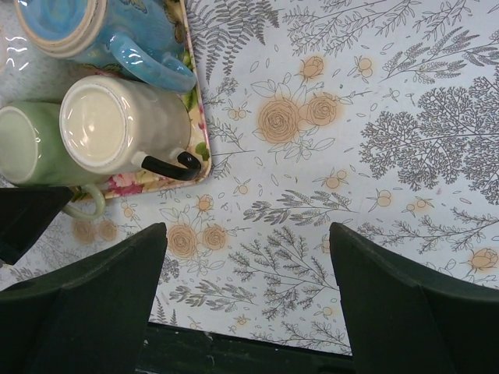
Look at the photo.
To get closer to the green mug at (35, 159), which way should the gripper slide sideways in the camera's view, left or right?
Left
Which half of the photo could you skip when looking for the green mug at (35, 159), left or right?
Right
